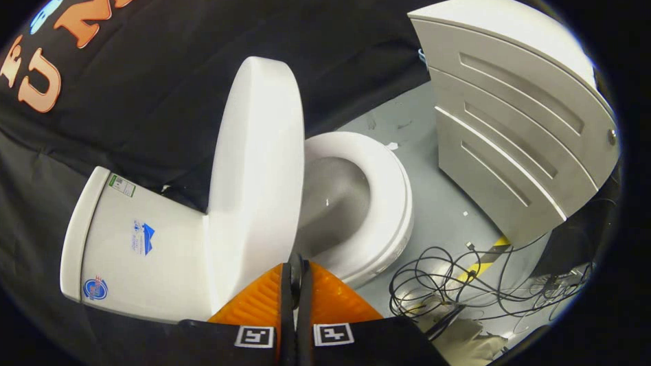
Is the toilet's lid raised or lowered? The toilet's lid is raised.
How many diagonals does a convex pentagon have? A convex pentagon has five diagonals.
Taking 8 in as the threshold, is the seat at (392, 196) beyond it from the camera? True or false? True
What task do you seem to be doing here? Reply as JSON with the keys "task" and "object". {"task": "opening or closing the lid", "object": "toilet"}
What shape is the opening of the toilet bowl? The opening of the bowl is a rounded oval.
